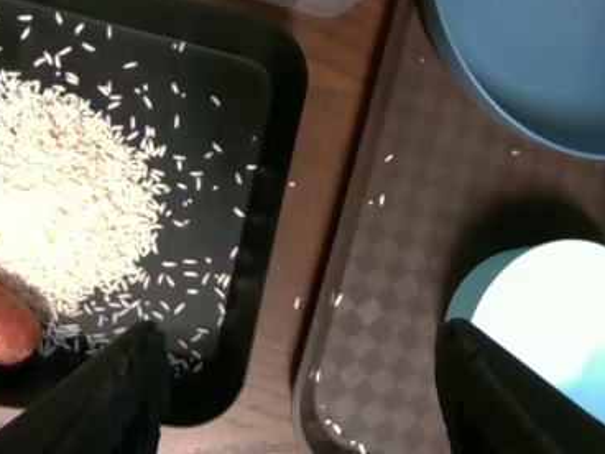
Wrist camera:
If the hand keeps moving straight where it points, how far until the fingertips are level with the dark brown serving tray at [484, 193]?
Around 7.9 inches

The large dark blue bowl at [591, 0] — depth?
Around 13.1 inches

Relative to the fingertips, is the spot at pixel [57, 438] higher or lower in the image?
Lower

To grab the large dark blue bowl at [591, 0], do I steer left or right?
Right

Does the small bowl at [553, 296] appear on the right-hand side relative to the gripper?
Yep

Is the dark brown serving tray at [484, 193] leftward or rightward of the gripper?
Right

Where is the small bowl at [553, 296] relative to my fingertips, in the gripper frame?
Right: 5.8 inches / down: 5.2 inches / forward: 6.6 inches

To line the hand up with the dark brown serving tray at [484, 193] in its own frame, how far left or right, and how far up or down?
Right: 4.3 inches / down: 3.3 inches

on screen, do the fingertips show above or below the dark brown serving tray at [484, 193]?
Below

